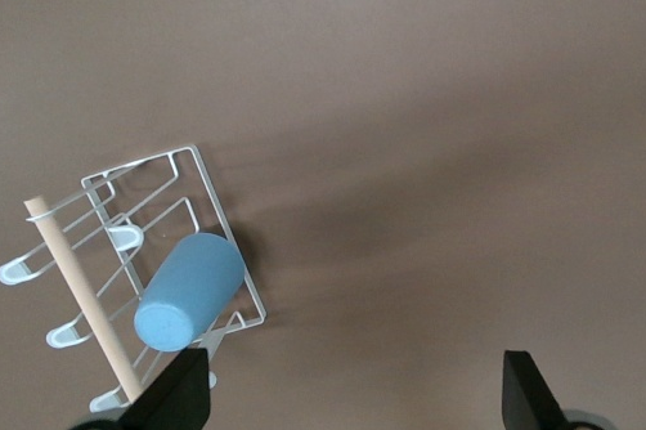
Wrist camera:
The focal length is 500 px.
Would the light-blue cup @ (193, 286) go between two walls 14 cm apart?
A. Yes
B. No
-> A
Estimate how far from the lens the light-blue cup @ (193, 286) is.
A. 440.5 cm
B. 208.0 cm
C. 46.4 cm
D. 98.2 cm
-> C
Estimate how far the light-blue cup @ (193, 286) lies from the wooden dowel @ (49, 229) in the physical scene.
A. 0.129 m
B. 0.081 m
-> A
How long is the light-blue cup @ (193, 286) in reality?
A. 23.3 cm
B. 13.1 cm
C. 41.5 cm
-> B
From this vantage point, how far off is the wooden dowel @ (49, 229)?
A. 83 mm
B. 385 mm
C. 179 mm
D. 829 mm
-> B
